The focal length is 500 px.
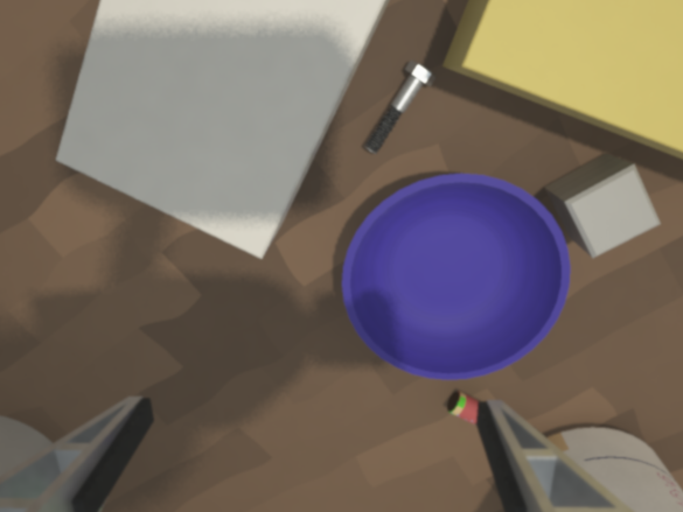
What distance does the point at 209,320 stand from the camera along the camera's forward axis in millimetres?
220

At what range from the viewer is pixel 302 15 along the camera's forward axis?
0.14m

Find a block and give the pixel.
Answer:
(605,55)

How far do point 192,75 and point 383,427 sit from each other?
17.4cm

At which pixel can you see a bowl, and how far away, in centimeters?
(455, 276), 20.1 centimeters

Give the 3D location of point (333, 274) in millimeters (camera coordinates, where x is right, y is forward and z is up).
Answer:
(-3, 208, -8)

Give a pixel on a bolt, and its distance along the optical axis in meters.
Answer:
(401, 104), 0.175 meters

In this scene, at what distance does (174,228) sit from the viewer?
205mm

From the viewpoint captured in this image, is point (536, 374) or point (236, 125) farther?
point (536, 374)

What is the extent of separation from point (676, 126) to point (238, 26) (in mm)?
126

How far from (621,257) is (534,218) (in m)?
0.05

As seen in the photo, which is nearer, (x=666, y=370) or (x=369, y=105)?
(x=369, y=105)

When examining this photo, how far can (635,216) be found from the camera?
0.549 feet

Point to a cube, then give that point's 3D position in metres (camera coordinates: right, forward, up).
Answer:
[603, 204], at (0.088, 0.167, 0.017)

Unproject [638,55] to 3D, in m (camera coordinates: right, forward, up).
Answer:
(0.080, 0.133, 0.054)

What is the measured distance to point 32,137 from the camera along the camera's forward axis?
19.5cm

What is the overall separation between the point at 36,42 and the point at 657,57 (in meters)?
0.20

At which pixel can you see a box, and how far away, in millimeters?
(217, 95), 146 millimeters

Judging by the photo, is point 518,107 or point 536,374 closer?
point 518,107

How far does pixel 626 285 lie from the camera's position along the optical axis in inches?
7.96

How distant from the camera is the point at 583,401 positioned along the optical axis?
22.3 cm

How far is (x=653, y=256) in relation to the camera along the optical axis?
0.20 metres
